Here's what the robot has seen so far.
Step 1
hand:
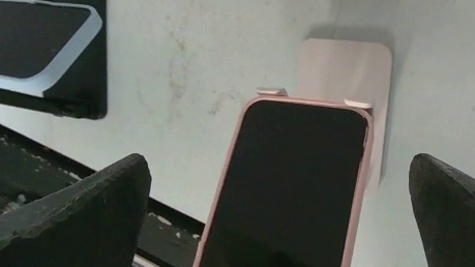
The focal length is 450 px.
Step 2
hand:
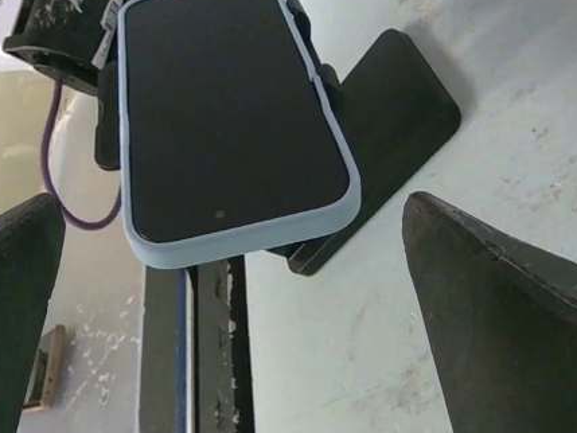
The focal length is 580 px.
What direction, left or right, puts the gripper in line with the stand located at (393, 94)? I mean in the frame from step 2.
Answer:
Right
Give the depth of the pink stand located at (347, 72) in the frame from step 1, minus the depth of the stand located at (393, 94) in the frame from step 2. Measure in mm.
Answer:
50 millimeters
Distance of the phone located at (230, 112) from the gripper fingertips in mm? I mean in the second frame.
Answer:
Roughly 63 millimeters
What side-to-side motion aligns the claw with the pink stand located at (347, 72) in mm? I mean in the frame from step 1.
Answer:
48 millimeters to the right
